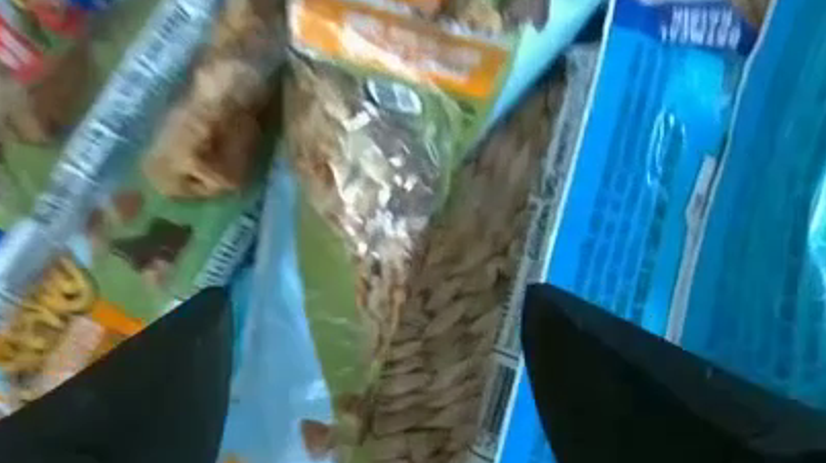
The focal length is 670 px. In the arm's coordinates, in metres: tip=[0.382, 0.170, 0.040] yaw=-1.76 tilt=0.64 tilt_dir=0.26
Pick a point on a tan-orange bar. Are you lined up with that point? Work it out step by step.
Tan-orange bar: pixel (367, 175)
Spot straight below the gripper: (399, 313)
Offset right in the picture ~ -0.004 m
Offset up in the picture ~ 0.024 m
Picture right, in the arm's axes = (cos(yaw), sin(yaw)) = (cos(-1.76), sin(-1.76)) = (-0.188, -0.982)
Picture up, in the arm's axes = (-sin(yaw), cos(yaw)) = (0.982, -0.188)
Move = offset right * picture right + offset up * picture up = -0.004 * (-0.188, -0.982) + 0.024 * (0.982, -0.188) = (0.024, -0.001) m
Goal = tip + move = (0.382, 0.170) + (0.024, -0.001) = (0.406, 0.169) m
Length of the move = sqrt(0.024**2 + (-0.001)**2) = 0.024 m
Lined up (within 0.02 m)? 0.024 >= 0.02, so no
